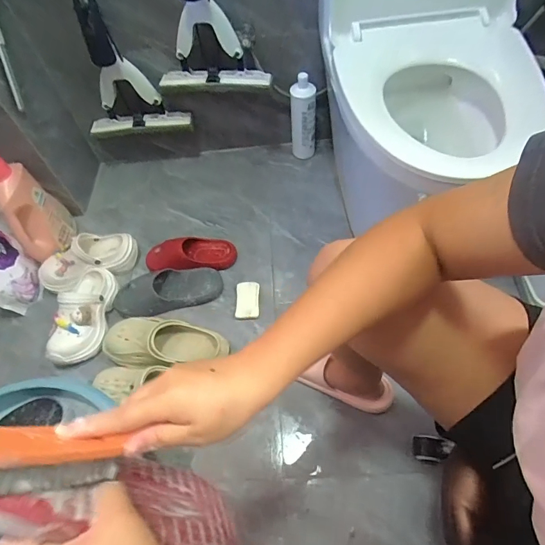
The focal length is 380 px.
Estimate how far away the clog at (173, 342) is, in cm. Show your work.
Endpoints: (102, 343), (229, 343)
Real size ≈ 29.6 cm
Size in the image = 229 - 102 = 127 px
Depth = focal length * real size / size in the image = 380 * 29.6 / 127 = 88.6 cm
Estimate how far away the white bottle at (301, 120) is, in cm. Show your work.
Endpoints: (302, 71), (302, 159)
Real size ≈ 27.4 cm
Size in the image = 159 - 71 = 88 px
Depth = focal length * real size / size in the image = 380 * 27.4 / 88 = 118.3 cm
